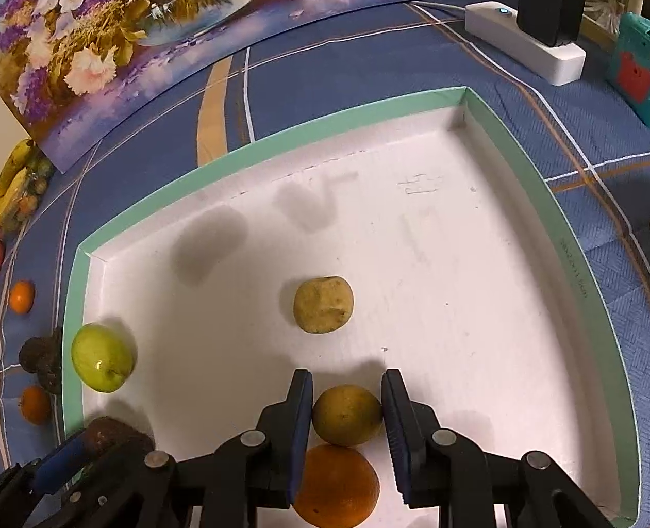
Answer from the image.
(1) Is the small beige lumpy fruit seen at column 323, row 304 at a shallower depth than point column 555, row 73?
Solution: Yep.
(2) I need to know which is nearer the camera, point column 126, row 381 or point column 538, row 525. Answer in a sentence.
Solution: Point column 538, row 525 is the nearer one.
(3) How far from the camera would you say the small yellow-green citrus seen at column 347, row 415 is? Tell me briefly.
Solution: 10.3 centimeters.
